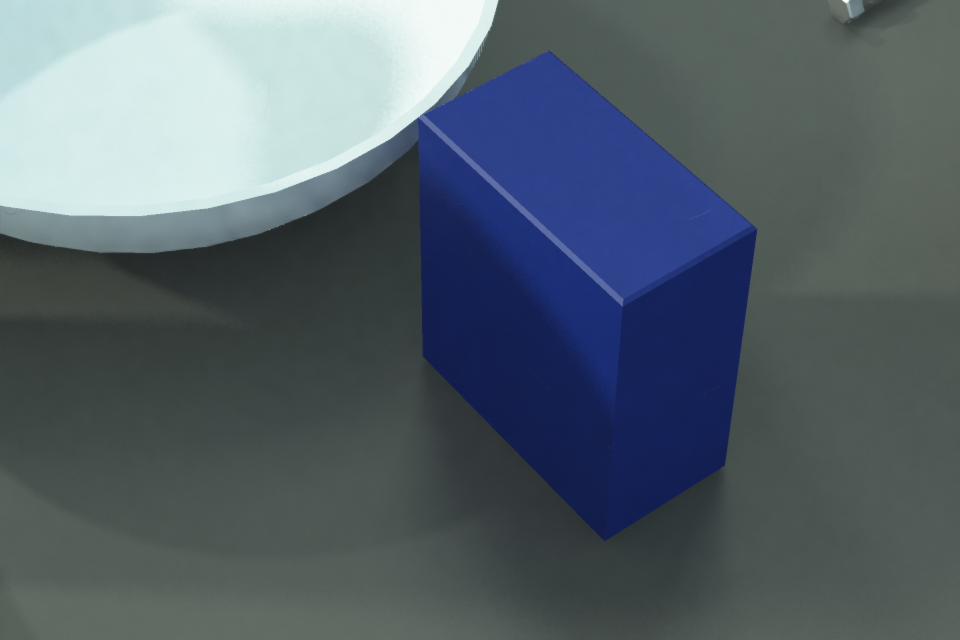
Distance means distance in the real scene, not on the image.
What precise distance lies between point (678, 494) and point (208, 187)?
0.135 metres

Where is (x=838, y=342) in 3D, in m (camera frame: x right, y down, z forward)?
(0.079, 0.005, 0.508)

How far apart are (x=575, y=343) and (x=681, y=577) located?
59 millimetres

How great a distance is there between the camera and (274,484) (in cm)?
48.1

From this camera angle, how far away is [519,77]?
45.7 cm

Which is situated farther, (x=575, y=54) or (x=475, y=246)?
(x=575, y=54)

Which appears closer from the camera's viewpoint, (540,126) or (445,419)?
(540,126)

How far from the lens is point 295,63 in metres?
0.562

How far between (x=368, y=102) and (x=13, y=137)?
84 millimetres

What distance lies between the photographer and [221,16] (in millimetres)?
574

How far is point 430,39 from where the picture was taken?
1.794 feet

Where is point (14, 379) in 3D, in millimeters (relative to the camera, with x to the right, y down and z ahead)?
(-101, 13, 500)

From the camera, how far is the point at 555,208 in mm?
433

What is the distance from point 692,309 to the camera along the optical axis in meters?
0.434

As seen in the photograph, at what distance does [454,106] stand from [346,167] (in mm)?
41

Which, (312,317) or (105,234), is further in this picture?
(312,317)

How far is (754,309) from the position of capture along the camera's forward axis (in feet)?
1.688
